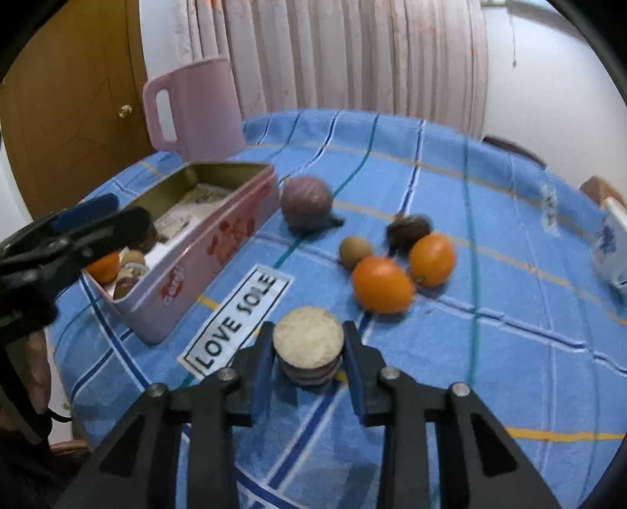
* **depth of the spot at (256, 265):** 191mm
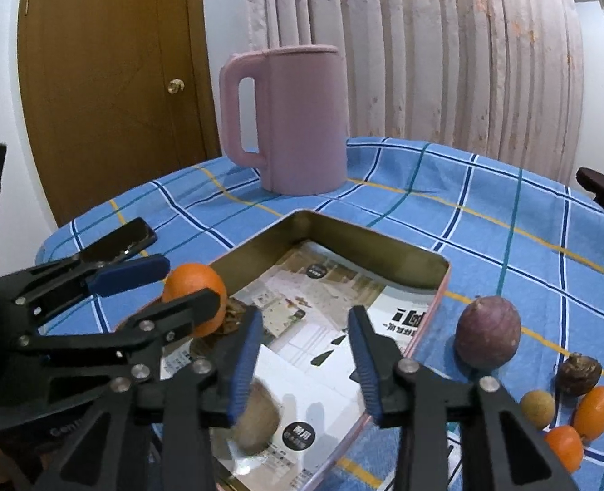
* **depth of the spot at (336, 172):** 404mm
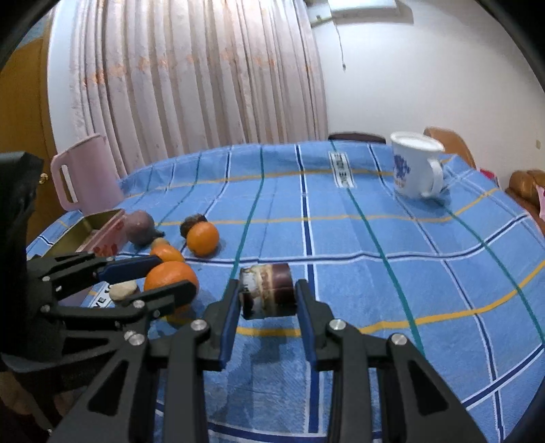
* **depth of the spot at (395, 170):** 299mm
